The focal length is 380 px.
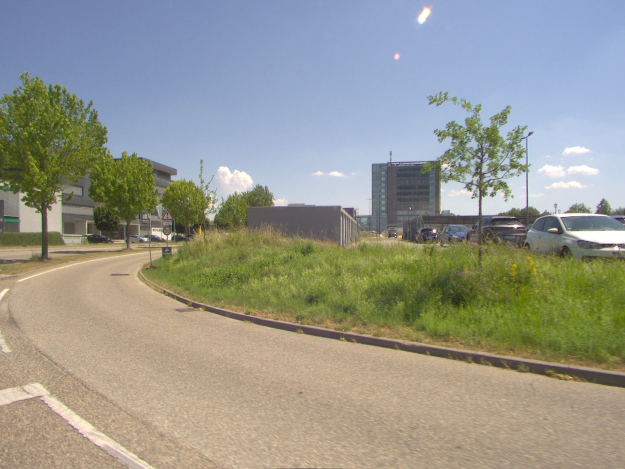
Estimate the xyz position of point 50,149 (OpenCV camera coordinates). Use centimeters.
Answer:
(-1336, -415, 1935)

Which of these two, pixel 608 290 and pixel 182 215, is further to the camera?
pixel 182 215

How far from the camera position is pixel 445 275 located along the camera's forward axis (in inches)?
312

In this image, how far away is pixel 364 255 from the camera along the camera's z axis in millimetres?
11268

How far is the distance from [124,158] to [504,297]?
1376 inches

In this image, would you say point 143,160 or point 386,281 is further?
point 143,160

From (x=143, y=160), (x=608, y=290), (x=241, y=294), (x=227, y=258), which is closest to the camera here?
(x=608, y=290)

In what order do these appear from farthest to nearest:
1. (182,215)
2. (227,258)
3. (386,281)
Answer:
(182,215) → (227,258) → (386,281)

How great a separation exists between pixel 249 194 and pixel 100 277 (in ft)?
200

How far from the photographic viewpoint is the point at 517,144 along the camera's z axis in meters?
7.30

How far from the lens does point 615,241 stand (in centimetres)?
849

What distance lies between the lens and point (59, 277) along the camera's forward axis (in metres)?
15.2

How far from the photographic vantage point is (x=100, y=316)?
316 inches

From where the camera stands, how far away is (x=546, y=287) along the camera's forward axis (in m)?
6.76

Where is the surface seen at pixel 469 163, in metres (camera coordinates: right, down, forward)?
(3.00, -1.29, 7.43)

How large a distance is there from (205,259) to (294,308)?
780 centimetres

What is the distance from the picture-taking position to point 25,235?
38.9 meters

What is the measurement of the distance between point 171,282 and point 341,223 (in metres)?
13.4

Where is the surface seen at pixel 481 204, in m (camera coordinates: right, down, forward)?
(3.43, -0.57, 7.88)

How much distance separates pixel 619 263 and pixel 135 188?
34.7 meters

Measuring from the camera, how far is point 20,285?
12.5m

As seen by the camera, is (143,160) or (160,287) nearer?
(160,287)

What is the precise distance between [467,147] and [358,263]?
12.8 ft
